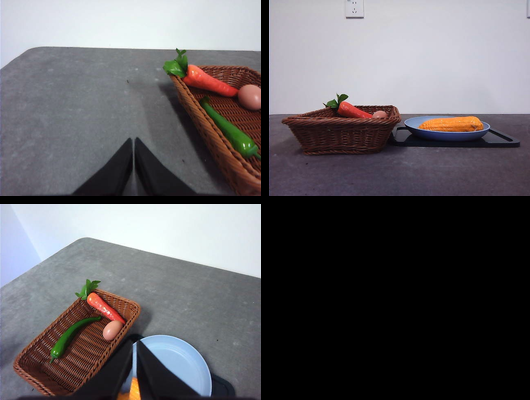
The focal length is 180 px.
[request] Which of these two is further from the camera: point (234,240), the plate near (175,363)?
[reply] point (234,240)
[request] Is the brown wicker basket near (36,371) nearer the camera than point (125,359), or is it the reverse?
[reply] point (125,359)
[request] In three-dimensional space, how far apart are the plate near (175,363) and the brown wicker basket near (36,371), in m?
[reply] 0.331m
[request] how far away is point (208,381) from the small pinkish egg near (112,330)
In m, please.
[reply] 0.240m
[request] Is it more than 0.73m from the camera to the red-orange carrot near (105,308)? (Y/N)
[reply] N
